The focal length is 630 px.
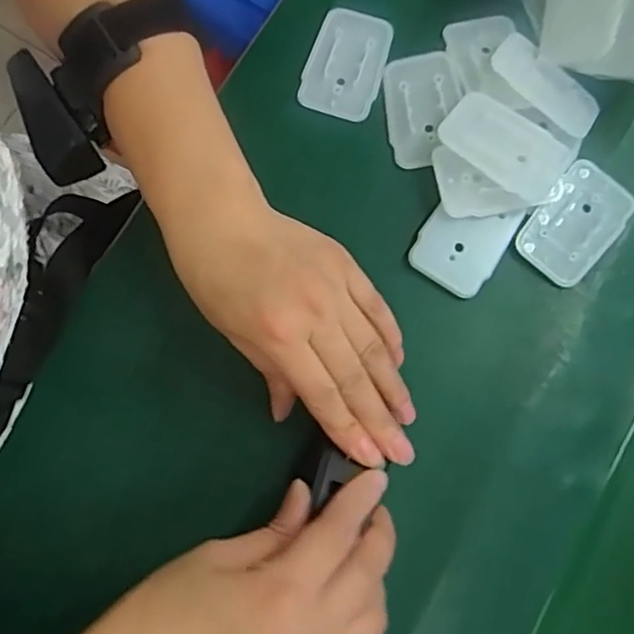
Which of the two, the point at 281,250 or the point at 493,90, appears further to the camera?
the point at 493,90

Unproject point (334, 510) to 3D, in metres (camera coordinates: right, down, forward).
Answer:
(0.008, 0.084, 0.277)

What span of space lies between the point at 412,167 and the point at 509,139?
5.5 cm

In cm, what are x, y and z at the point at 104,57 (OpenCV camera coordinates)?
(-10.0, -12.3, 28.9)

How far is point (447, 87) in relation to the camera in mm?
359

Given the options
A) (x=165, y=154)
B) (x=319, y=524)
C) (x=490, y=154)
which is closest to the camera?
(x=319, y=524)

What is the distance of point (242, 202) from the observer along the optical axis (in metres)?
0.301

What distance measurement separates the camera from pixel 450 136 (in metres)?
0.346

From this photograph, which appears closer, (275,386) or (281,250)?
(281,250)

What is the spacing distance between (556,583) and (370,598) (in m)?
0.148

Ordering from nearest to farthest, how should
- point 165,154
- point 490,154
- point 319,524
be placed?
point 319,524 → point 165,154 → point 490,154

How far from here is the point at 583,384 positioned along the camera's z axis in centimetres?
34.2

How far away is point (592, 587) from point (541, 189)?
0.226m

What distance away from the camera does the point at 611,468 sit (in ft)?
1.125

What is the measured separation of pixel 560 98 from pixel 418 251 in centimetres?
12.1

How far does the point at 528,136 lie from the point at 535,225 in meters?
0.049

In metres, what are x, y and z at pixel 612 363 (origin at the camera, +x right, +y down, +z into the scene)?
(0.160, 0.025, 0.344)

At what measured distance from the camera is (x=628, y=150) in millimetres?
362

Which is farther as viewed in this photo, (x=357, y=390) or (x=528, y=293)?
(x=528, y=293)

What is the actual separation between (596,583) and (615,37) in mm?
302

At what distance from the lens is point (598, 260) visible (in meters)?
0.350

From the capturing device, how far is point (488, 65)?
1.166ft

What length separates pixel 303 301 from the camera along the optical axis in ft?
0.940
